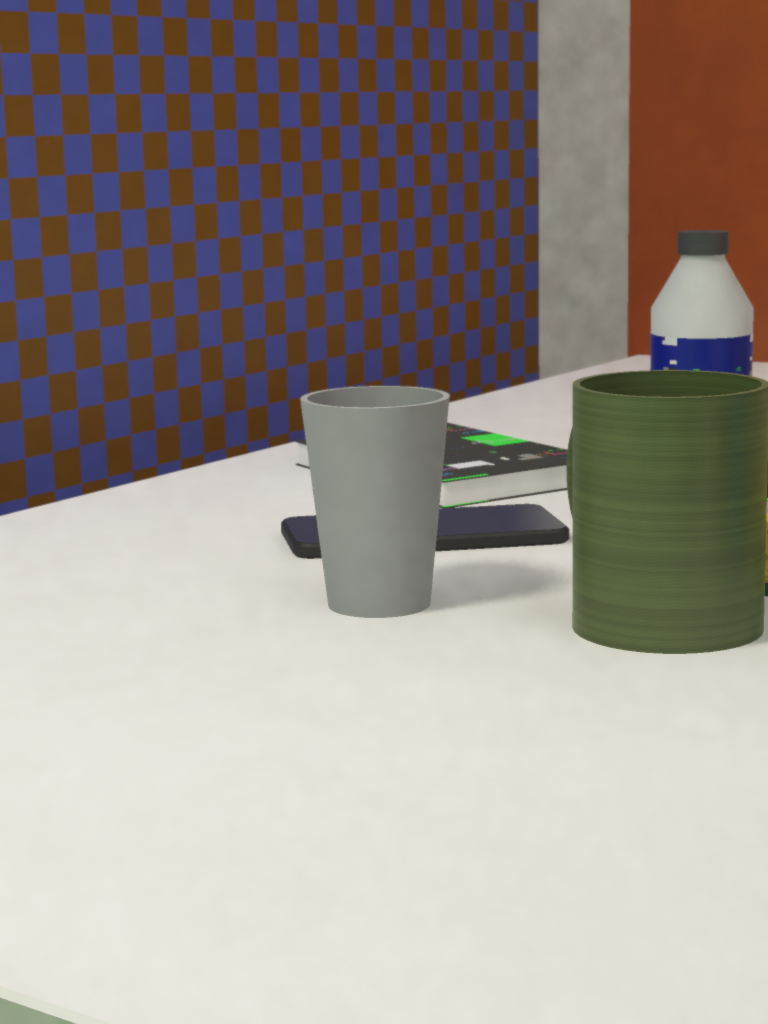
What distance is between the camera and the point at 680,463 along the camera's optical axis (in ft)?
2.54

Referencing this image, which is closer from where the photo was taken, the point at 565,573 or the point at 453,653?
the point at 453,653

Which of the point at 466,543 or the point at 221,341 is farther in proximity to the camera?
the point at 221,341

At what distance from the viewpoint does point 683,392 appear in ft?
2.78

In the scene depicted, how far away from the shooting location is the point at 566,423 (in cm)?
136.7

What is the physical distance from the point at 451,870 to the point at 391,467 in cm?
29.3

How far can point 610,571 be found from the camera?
0.80 m

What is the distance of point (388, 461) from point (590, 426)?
3.72 inches

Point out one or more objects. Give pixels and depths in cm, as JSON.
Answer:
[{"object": "mug", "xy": [668, 509], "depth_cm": 78.0}]

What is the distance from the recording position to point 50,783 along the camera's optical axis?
0.65m

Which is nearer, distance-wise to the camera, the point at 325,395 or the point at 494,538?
the point at 325,395

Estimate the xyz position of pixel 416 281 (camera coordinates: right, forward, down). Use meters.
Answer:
(0.028, 1.627, -0.197)

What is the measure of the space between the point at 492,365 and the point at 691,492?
38.41 inches

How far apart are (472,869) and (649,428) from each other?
10.21 inches

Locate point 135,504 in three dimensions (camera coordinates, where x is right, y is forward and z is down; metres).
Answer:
(-0.145, 1.115, -0.004)

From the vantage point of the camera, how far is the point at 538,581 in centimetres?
91.7

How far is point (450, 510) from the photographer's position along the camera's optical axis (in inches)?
41.01

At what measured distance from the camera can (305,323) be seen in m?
1.50
